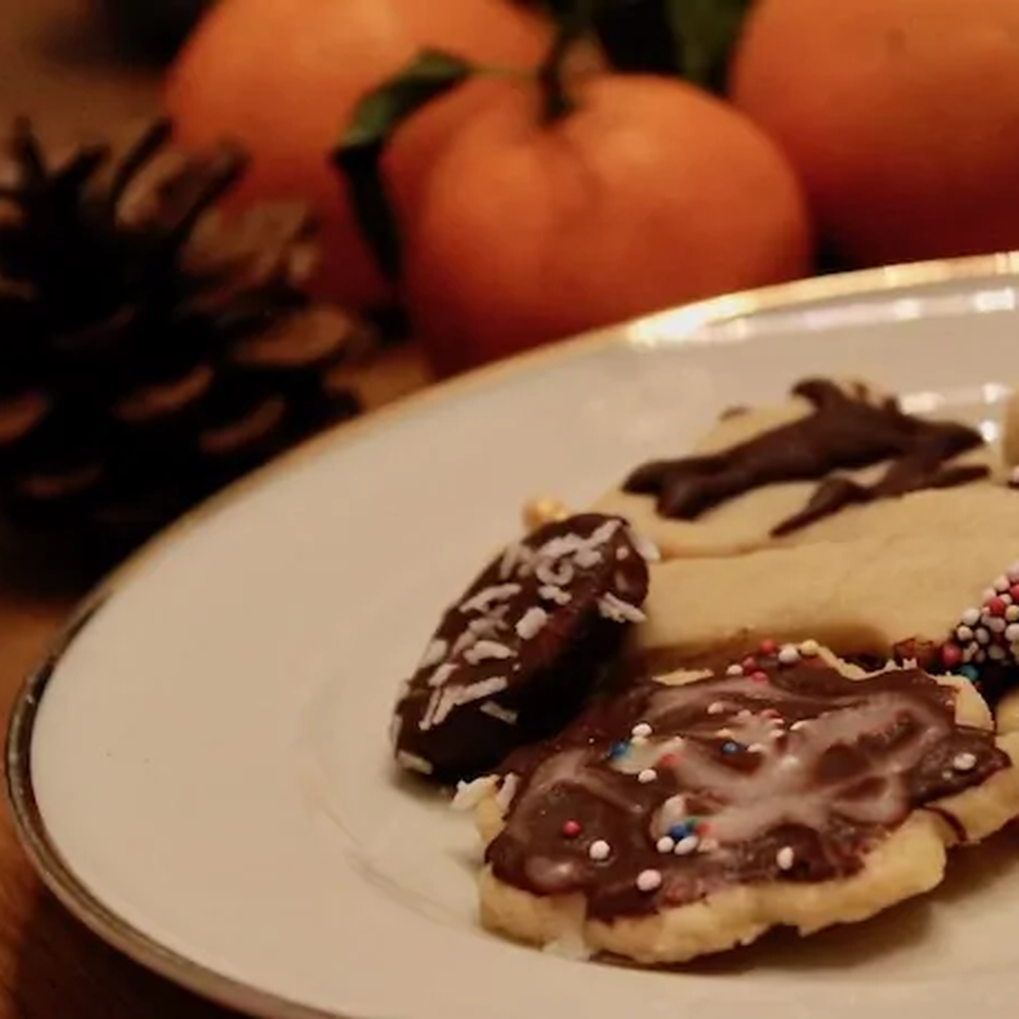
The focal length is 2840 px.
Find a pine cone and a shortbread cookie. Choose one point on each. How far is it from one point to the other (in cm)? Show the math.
Pine cone: at (119, 339), depth ≈ 42.3 cm
Shortbread cookie: at (739, 806), depth ≈ 32.4 cm
Gap in the image plane ≈ 11.1 cm
Depth gap = 42.3 - 32.4 = 9.9 cm
Straight-line distance = sqrt(gap in the image plane^2 + depth gap^2) = sqrt(11.1^2 + 9.9^2) = 14.9 cm
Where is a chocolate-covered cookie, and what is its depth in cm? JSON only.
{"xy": [521, 646], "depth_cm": 35.1}
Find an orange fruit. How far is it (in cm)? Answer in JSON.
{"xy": [595, 216], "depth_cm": 44.1}
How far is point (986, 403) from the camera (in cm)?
42.2
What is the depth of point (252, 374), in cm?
43.9
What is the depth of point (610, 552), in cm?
35.7
